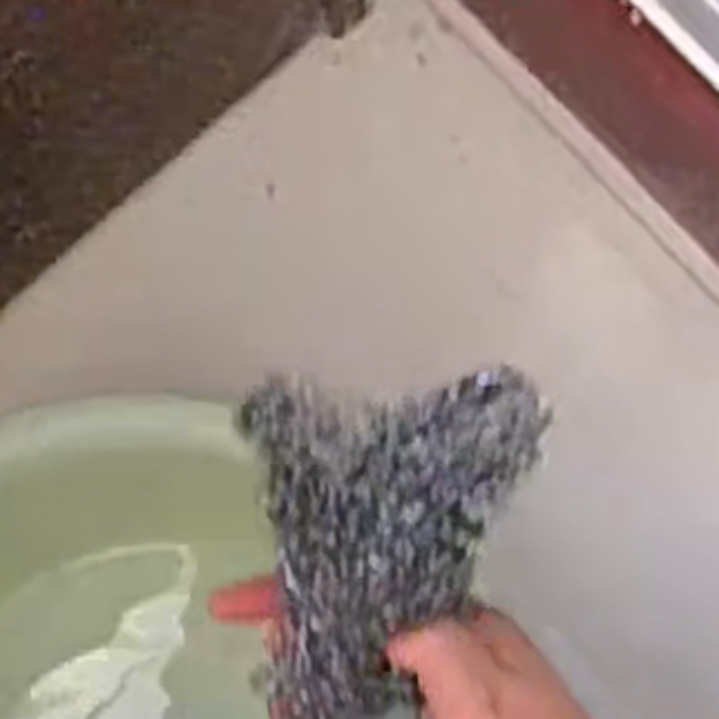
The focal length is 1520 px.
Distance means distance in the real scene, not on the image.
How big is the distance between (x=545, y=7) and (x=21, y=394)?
357 mm

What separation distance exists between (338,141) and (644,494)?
0.264m

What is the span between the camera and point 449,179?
2.854 feet

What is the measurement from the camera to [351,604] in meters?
0.441

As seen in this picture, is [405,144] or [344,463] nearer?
[344,463]

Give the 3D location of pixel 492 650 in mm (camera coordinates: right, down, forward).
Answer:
(42, 91, 470)

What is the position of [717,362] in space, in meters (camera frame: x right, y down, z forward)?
(0.197, 0.002, 0.835)

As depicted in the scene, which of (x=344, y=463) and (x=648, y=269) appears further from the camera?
(x=648, y=269)

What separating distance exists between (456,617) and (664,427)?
1.358ft

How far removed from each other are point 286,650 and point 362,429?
0.072 metres

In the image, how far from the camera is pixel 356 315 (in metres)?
0.895

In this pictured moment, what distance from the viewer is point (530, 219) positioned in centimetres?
86.2

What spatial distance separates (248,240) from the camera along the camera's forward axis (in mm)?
883

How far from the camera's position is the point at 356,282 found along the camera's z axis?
2.924ft

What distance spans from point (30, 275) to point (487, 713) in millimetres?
458

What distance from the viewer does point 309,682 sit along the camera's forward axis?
45.7cm

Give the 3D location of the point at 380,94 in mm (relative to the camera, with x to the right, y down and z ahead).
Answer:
(12, -146, 868)

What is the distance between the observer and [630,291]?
0.850 m

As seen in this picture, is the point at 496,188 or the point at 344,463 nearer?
the point at 344,463

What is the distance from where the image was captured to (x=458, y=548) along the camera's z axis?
1.482 feet

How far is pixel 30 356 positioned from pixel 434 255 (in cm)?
23.6
